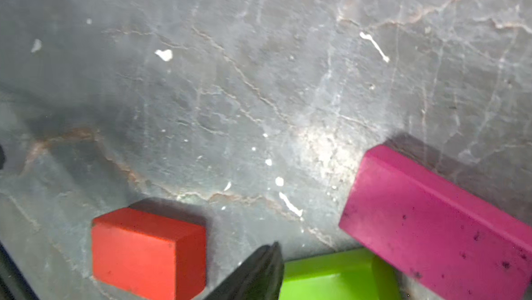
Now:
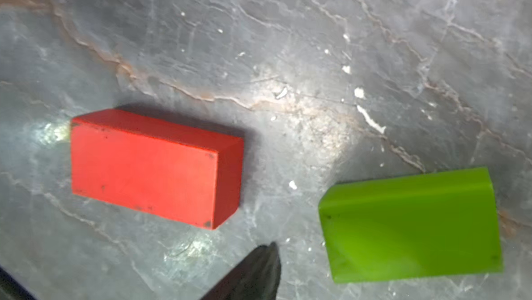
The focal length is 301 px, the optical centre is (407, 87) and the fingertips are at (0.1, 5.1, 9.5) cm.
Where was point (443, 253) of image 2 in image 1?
out of view
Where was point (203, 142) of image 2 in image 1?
[167, 234]
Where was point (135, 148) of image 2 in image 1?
[126, 241]
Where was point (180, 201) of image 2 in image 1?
[154, 284]
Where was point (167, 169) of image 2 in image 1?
[145, 257]
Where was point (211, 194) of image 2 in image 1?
[172, 278]
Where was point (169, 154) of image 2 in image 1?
[145, 245]
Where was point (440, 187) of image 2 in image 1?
[334, 269]
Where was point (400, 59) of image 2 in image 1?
[305, 150]
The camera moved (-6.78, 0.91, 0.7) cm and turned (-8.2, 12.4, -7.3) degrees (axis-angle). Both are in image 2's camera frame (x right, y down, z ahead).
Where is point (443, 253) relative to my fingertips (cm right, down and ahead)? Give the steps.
In image 1: out of view, so can't triangulate
Depth ≈ 10.0 cm
Right of the camera ≈ 1.2 cm
Down from the camera ≈ 5.1 cm
Offset = (right, down, depth) - fingertips = (1.2, 5.1, 10.0) - (0.1, 5.1, 9.5) = (1.1, 0.0, 0.5) cm
If I closed now, would that point be between the fingertips? yes
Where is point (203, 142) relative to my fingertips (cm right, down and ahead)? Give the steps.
In image 1: (167, 234)
Lens distortion: small
Corrected for the turn = (167, 234) rotated by (8.2, -12.4, 7.3) degrees = (37, 171)
Disparity in x = 37 - 203 = -166 px
Pixels from centre = 37 - 407 = -370 px
Depth = (focal length * move right - pixels from centre * move ahead) / disparity = (301 * (-6.78) - (-370) * 0.7) / (-166) = (-2040.78 - (-259)) / (-166) = -1781.78 / (-166) = 10.7 cm
Right of the camera ≈ -7.3 cm
Down from the camera ≈ 1.8 cm
Offset = (right, down, depth) - fingertips = (-7.3, 1.8, 10.7) - (0.1, 5.1, 9.5) = (-7.4, -3.3, 1.2) cm
If I closed now, would that point be between the fingertips? no
